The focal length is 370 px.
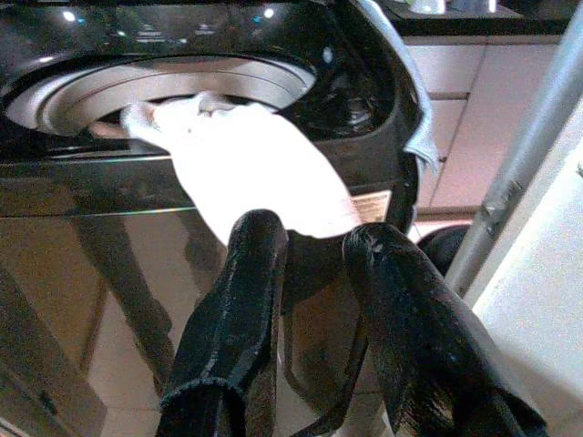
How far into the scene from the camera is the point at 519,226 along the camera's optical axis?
29.3 centimetres

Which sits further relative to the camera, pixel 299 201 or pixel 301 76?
pixel 301 76

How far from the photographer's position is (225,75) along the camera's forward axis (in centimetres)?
69.8

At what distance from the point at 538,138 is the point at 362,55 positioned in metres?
0.192

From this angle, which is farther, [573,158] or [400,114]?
[400,114]

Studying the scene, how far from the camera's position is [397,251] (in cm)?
7.9

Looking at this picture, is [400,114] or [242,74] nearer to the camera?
[400,114]

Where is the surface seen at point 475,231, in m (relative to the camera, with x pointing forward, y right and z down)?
(0.338, 0.173, 0.018)

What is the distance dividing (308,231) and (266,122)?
8.9cm

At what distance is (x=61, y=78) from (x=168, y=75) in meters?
0.181

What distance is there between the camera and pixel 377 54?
35.8cm

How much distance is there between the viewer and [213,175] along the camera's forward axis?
0.908 feet

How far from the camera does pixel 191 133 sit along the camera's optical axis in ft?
0.942

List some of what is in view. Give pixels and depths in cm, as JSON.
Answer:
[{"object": "hanging cloth", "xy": [255, 172], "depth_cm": 27.4}]

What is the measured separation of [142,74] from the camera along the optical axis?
68.7cm

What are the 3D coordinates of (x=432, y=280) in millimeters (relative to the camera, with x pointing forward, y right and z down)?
(69, 27, 13)

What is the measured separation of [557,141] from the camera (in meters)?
0.255
